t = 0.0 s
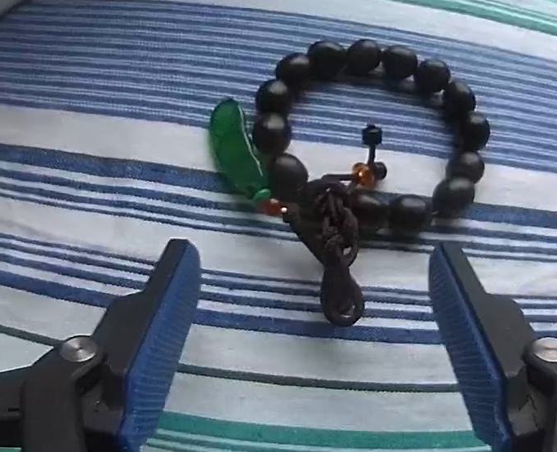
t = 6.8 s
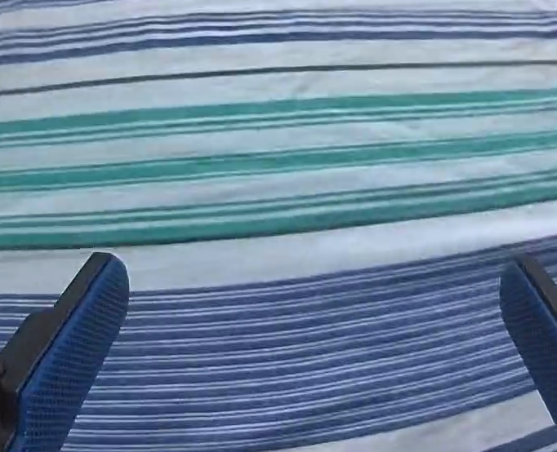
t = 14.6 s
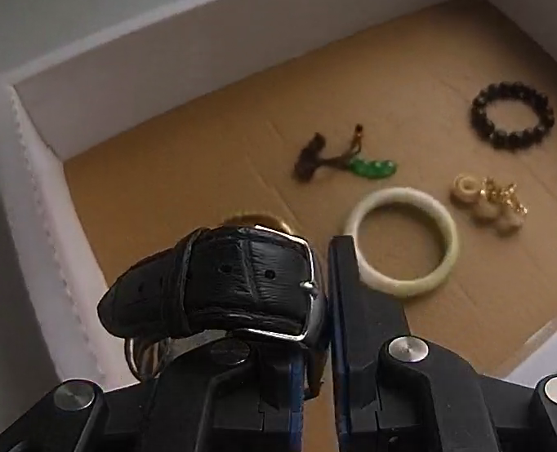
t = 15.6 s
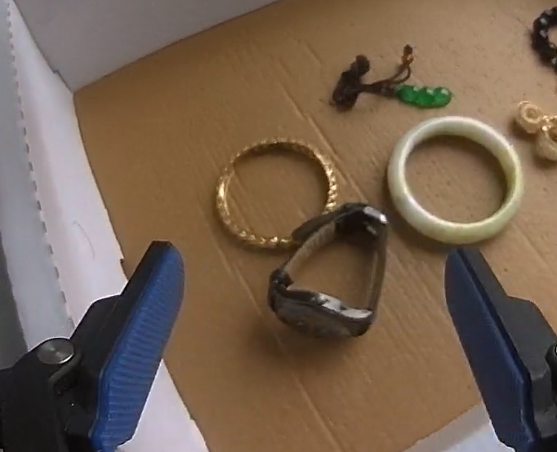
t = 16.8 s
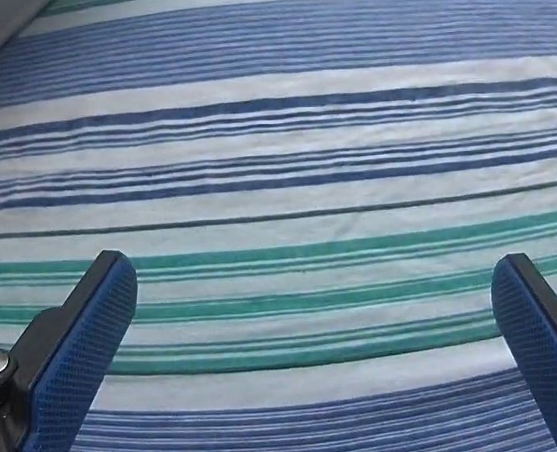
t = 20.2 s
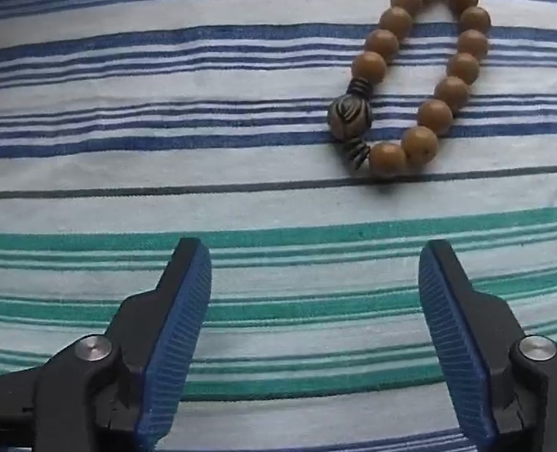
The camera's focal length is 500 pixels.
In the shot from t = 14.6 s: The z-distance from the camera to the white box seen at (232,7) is 32.3 cm.
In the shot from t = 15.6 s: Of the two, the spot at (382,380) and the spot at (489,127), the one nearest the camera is the spot at (382,380).
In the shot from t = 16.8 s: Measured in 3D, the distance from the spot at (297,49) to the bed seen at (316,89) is 2.6 cm.
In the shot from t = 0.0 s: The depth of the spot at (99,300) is 13.7 cm.
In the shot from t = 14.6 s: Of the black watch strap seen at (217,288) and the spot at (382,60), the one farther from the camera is the spot at (382,60).
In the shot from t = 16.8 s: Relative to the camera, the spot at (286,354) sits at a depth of 18.6 cm.
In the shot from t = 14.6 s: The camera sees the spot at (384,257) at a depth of 32.2 cm.
